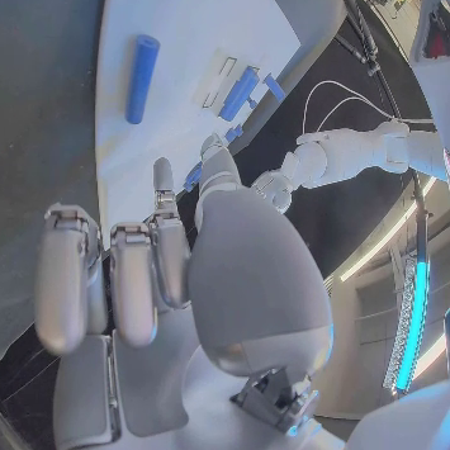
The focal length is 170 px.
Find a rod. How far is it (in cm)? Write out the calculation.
Pixel: (141, 79)
Edge pixels: (134, 124), (148, 36)
Size in pixels = √((148 - 134)² + (124 - 36)²) = 89 px
Real size ≈ 4.9 cm
Depth = focal length × real size / size in pixels = 170 × 4.9 / 89 = 9.4 cm
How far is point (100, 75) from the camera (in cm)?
7.9
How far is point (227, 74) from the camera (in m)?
0.161
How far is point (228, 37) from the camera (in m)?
0.129
